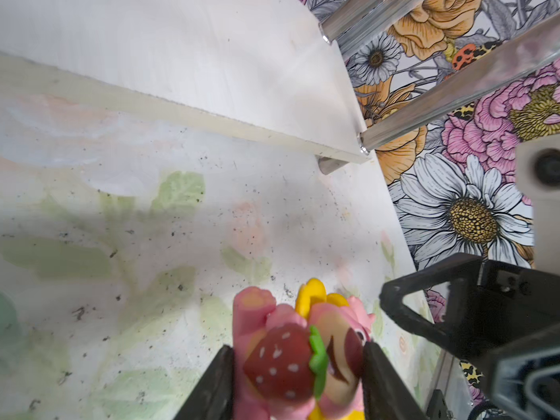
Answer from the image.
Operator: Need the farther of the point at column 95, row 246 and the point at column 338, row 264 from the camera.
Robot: The more distant is the point at column 338, row 264.
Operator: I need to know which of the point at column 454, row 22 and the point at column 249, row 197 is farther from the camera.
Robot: My answer is the point at column 454, row 22.
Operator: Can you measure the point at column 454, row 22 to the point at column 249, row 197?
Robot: Roughly 65.7cm in a straight line.
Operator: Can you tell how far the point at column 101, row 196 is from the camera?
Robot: The camera is 16.2cm from the point at column 101, row 196.
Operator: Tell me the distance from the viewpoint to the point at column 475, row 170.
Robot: Close to 56.1cm.
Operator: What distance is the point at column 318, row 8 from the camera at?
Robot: Around 61.6cm.
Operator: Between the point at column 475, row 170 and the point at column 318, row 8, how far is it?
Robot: approx 49.7cm
